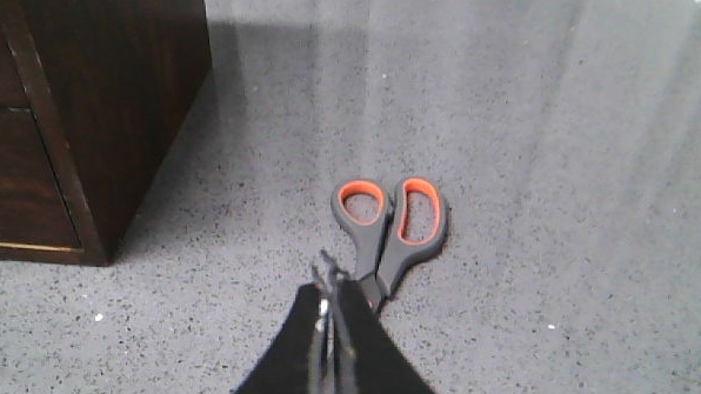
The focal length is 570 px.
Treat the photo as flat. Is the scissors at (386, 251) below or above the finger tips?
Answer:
above
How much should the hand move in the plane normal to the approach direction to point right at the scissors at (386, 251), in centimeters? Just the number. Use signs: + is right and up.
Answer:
3.8, -10.2
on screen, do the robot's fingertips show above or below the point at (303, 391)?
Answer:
above
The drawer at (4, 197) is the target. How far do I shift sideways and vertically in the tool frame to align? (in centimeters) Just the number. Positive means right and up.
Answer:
-17.6, -5.6
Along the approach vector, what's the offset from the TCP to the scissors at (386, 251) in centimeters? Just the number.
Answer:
21.4
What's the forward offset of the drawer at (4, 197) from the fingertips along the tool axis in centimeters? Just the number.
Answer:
19.6
